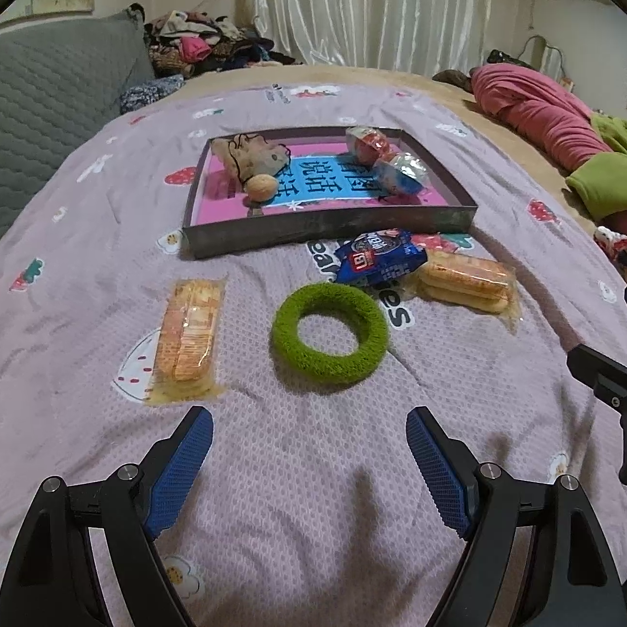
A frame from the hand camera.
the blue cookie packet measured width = 60mm
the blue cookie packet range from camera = 213mm
